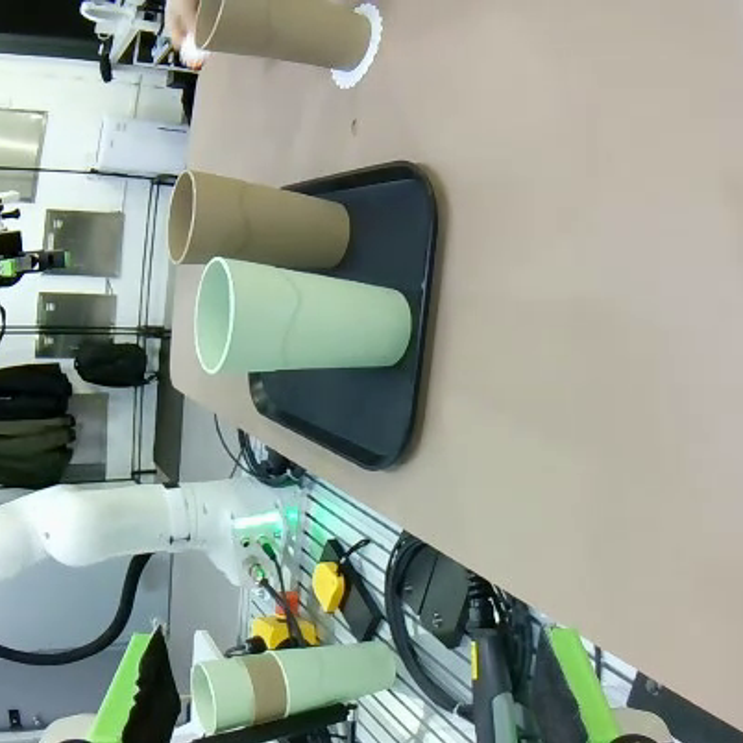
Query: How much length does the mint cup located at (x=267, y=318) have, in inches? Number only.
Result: 6.9
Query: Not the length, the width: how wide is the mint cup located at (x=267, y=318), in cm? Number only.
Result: 7.3
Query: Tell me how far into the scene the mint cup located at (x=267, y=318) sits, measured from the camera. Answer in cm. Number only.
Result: 45.9
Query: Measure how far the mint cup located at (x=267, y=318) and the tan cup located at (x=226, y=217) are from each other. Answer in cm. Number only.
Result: 14.6
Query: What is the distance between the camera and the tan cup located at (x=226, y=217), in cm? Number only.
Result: 54.2
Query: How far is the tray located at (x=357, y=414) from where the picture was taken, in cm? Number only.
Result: 61.0
